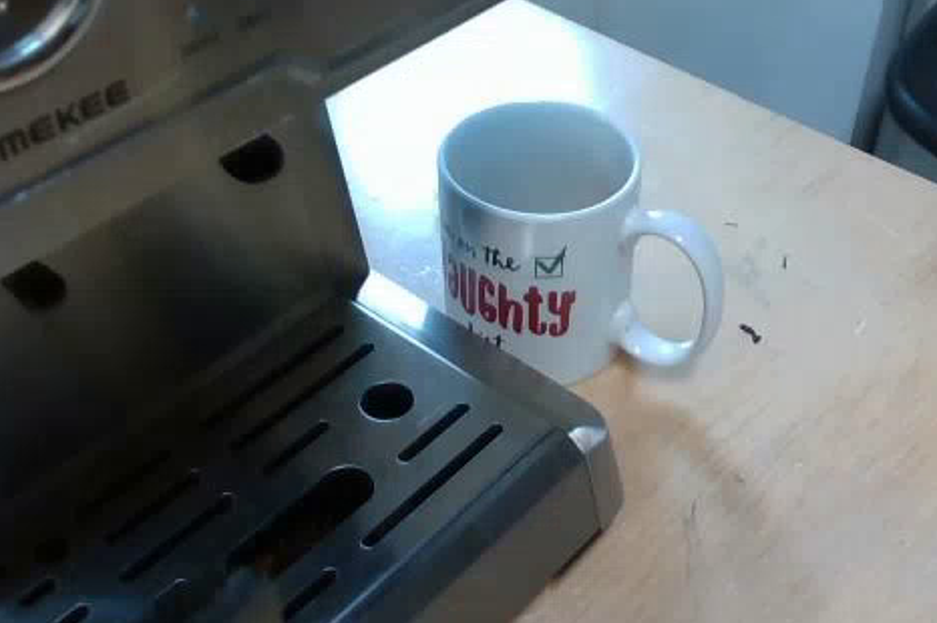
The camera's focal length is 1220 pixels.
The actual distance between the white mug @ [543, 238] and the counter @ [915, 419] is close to 18.3 cm.
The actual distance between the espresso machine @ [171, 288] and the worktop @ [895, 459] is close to 28.9 cm.
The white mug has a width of 10.6 cm.
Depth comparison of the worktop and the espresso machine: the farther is the worktop.
